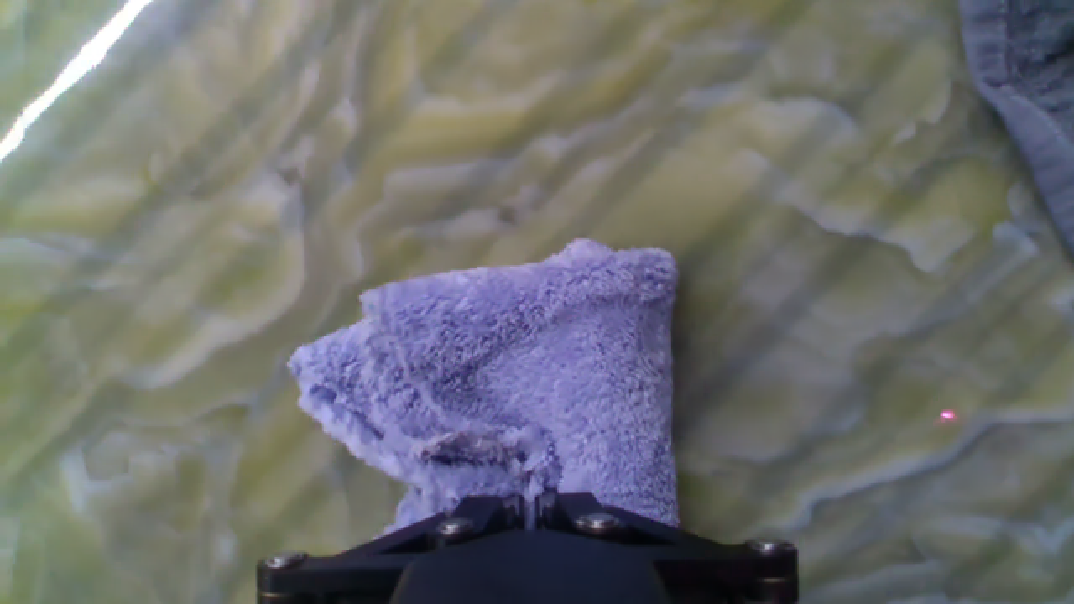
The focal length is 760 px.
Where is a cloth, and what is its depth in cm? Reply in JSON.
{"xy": [1016, 31], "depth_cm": 27.4}
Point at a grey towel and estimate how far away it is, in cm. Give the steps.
Pixel: (490, 388)
Endpoints: (301, 388), (670, 381)
Size in the image = √((670 − 301)² + (388 − 381)²) = 369 px
Actual size ≈ 11.5 cm
Distance = focal length × actual size / size in the image = 760 × 11.5 / 369 = 23.7 cm
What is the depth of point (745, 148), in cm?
28.5
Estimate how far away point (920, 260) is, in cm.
28.6
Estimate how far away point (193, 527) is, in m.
0.287
